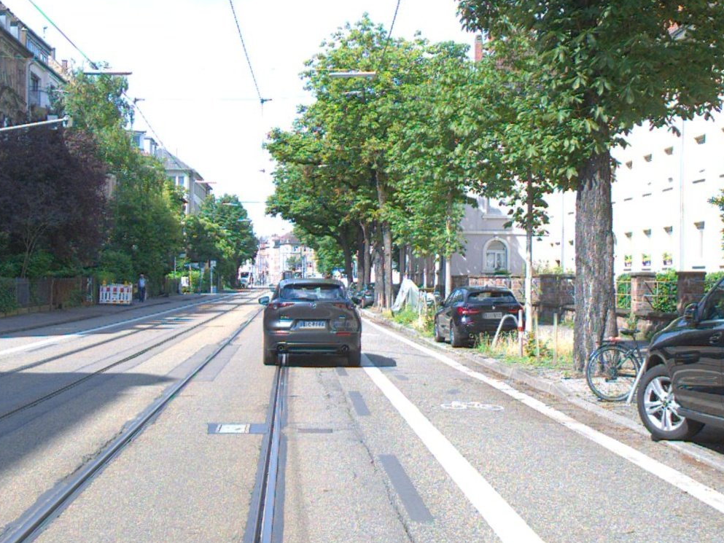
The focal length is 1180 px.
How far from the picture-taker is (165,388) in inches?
646

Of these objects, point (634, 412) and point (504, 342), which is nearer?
point (634, 412)

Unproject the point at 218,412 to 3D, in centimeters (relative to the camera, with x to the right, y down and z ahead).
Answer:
(-165, 154, 1341)

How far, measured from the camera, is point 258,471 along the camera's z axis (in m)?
9.33

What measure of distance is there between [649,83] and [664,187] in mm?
31449

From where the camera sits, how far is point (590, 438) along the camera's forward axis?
11774 mm

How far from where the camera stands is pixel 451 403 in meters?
14.7

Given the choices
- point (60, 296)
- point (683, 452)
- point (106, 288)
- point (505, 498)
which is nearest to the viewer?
point (505, 498)

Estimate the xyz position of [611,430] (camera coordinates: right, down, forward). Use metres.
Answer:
(2.61, 1.59, 12.44)

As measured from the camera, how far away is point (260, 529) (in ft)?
23.2

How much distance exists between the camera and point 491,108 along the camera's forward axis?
23.8m

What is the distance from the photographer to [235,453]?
10151 mm

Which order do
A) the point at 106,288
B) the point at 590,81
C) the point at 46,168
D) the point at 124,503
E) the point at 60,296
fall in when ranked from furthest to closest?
the point at 106,288
the point at 60,296
the point at 46,168
the point at 590,81
the point at 124,503

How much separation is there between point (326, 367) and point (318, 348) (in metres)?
0.43

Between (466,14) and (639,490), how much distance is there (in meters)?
12.8

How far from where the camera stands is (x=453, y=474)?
30.2 feet

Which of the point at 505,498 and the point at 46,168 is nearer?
the point at 505,498

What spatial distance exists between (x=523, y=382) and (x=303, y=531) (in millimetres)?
11450

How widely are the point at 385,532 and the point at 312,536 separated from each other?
47cm

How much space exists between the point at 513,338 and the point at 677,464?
13884 millimetres

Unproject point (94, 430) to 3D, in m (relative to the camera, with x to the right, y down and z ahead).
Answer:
(-2.68, 1.52, 11.66)

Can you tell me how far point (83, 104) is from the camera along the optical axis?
230 ft

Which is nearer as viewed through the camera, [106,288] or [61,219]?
[61,219]
